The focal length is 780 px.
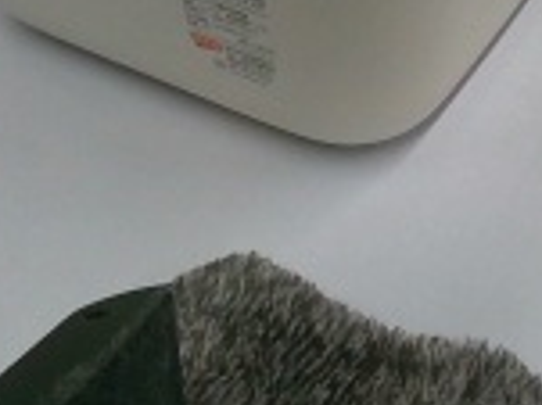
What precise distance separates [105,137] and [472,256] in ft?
0.393

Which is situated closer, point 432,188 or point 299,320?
point 299,320

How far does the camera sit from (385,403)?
171 millimetres

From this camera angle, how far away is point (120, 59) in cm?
26.3

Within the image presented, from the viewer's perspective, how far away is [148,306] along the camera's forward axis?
0.093 m

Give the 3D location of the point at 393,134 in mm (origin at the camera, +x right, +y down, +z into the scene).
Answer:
(37, -20, 232)

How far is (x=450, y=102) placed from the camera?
251 millimetres

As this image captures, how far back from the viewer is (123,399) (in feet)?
0.278

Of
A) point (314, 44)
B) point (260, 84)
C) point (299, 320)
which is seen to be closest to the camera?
point (299, 320)

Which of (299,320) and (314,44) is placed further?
(314,44)

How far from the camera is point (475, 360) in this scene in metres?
0.166

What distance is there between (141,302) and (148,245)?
0.136 metres

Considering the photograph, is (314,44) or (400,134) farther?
(400,134)

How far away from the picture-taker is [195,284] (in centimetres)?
19.6

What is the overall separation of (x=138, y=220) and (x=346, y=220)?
0.060 m

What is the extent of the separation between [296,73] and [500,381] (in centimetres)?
10.0

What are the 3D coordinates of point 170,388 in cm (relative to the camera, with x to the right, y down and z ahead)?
(-1.2, 2.3, 9.6)

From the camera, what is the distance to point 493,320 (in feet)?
0.649

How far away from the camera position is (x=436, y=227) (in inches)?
8.65

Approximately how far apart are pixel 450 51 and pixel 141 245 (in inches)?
4.12

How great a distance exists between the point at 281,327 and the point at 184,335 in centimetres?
2.3

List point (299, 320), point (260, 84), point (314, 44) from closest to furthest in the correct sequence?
point (299, 320) < point (314, 44) < point (260, 84)

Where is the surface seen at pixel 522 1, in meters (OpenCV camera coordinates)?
(0.092, -0.074, 0.280)
